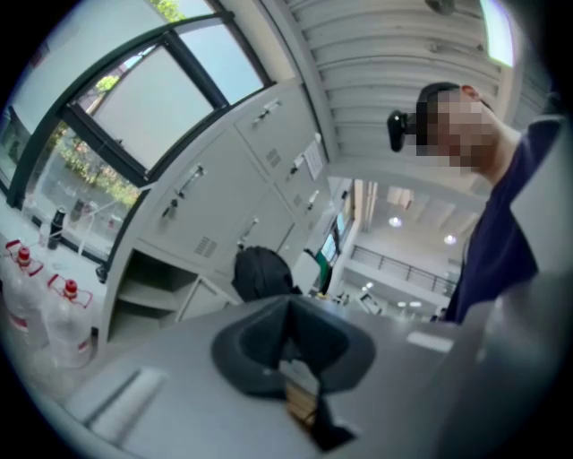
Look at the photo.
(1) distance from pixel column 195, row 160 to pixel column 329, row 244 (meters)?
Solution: 4.113
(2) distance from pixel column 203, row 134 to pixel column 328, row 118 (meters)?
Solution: 1.606
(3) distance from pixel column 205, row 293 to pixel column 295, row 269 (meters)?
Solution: 0.643
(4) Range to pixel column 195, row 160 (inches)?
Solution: 12.3
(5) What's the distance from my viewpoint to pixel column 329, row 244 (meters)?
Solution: 4.060
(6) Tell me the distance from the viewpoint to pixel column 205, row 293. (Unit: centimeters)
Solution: 41.4
